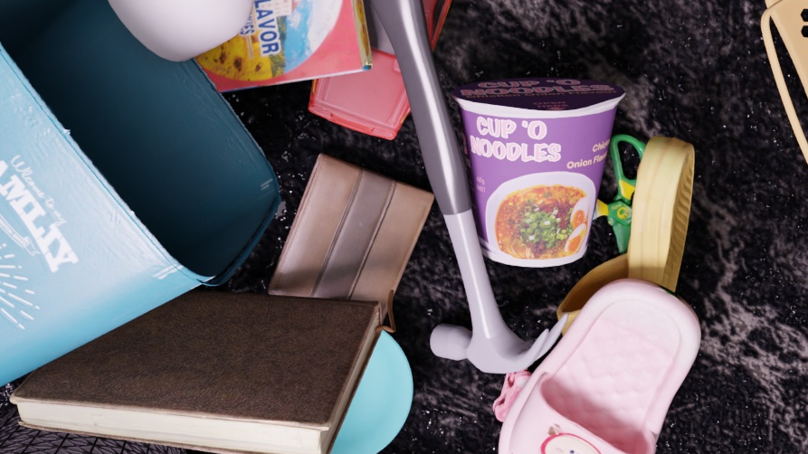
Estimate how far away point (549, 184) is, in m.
0.553
